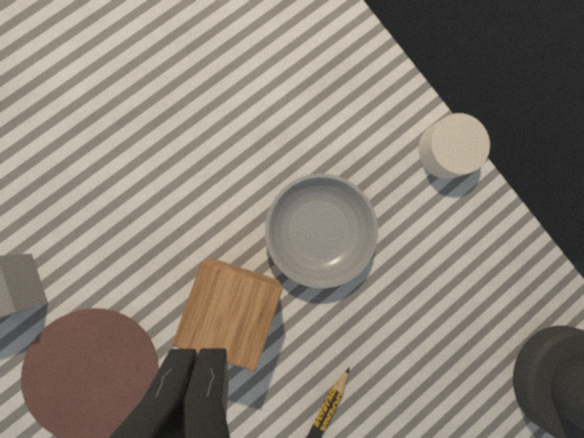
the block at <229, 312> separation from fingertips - 10.1 cm
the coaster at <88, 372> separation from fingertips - 19.1 cm
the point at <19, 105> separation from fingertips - 26.9 cm
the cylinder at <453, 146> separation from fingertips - 25.1 cm
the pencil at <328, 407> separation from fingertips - 18.4 cm
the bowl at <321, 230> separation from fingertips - 17.8 cm
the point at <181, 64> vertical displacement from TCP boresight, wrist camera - 12.0 cm up
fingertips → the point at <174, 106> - 22.3 cm
